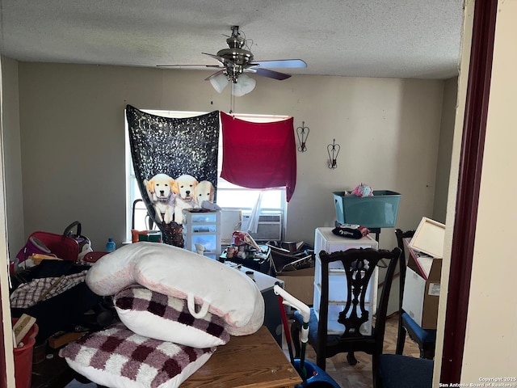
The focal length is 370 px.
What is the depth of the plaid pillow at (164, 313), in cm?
109.8
